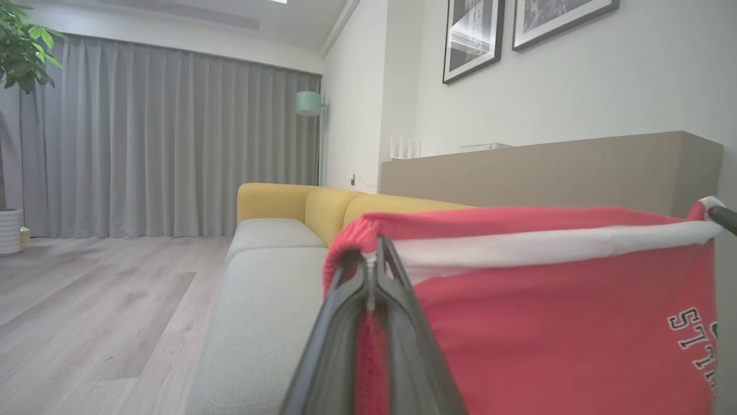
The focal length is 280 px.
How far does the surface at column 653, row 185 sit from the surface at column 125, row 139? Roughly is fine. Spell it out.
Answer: four hundred eleven centimetres
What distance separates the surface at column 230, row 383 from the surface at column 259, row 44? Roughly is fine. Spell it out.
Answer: three hundred eighty-five centimetres
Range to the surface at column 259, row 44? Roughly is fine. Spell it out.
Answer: three hundred thirty-three centimetres
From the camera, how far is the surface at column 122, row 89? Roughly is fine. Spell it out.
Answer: two hundred ninety centimetres
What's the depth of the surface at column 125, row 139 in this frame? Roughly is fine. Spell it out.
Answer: two hundred ninety-six centimetres
